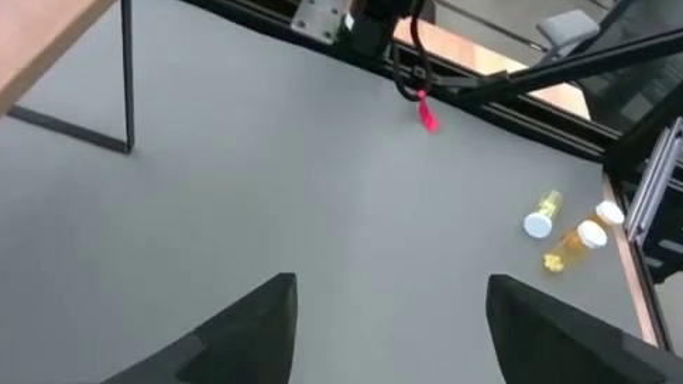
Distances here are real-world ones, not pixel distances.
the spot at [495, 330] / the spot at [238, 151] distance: 33.6 centimeters
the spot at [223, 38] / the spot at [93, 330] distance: 32.1 centimeters
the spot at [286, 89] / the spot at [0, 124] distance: 24.0 centimeters
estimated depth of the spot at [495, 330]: 9.9 centimeters
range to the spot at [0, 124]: 34.7 centimeters
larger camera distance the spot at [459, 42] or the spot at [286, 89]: The spot at [459, 42]
